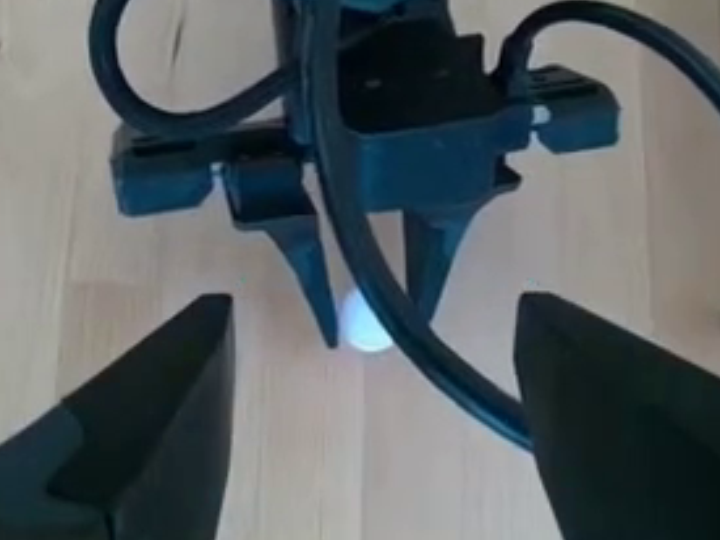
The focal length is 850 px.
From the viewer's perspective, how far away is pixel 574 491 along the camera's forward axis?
0.305ft

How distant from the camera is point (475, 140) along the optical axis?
243 mm

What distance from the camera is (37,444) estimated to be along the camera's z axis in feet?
0.22

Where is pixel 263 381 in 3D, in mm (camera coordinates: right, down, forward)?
(-46, 51, 397)

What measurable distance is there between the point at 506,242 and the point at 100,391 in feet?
1.18

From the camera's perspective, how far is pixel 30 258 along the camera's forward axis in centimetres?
38.8

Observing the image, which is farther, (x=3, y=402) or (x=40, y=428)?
(x=3, y=402)

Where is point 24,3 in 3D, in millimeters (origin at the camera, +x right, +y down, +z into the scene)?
(-169, -134, 404)

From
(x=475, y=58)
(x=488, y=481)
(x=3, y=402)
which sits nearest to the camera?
(x=475, y=58)

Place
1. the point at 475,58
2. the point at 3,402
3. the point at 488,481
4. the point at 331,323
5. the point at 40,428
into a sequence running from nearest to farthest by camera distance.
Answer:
the point at 40,428 → the point at 475,58 → the point at 331,323 → the point at 3,402 → the point at 488,481

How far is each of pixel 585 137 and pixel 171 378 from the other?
0.844 feet

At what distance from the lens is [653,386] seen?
0.08 m

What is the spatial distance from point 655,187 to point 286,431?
22.2cm

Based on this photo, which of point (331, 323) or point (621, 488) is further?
point (331, 323)

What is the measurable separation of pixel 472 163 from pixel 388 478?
19.7 cm

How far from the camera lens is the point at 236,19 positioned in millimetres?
419

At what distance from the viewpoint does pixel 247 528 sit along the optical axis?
0.39 m

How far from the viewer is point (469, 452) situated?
407 mm

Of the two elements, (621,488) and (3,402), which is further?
(3,402)

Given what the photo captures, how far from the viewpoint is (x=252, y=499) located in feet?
1.28

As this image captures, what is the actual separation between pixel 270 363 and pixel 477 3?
0.702 ft

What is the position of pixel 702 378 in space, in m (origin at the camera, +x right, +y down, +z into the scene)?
(0.033, 0.010, 0.085)

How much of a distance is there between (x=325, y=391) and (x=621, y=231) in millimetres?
168
